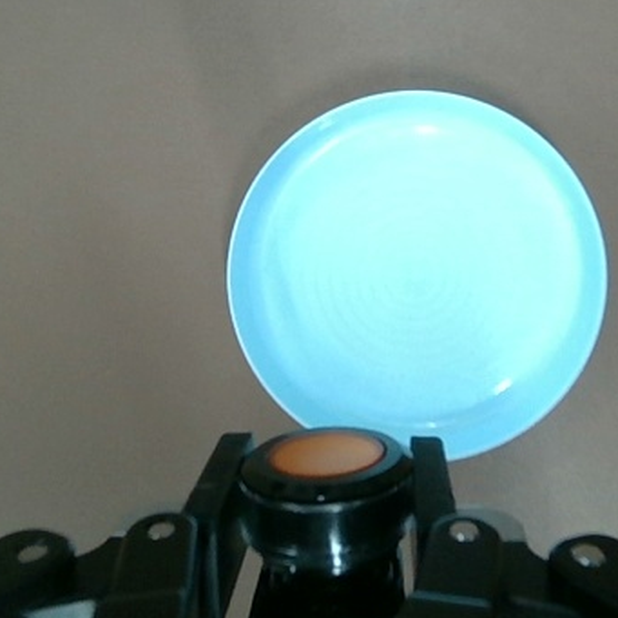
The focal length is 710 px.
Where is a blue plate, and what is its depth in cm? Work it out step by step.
Position in the image: (417, 254)
Opposite edges: (235, 230), (602, 308)
Apparent size = sqrt((602 - 235)^2 + (308 - 230)^2) = 375 px
True size ≈ 18.5 cm
Distance = focal length * true size / apparent size = 710 * 18.5 / 375 = 35.0 cm
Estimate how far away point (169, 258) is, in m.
0.366
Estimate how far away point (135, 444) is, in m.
0.381
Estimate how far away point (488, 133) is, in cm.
34.5
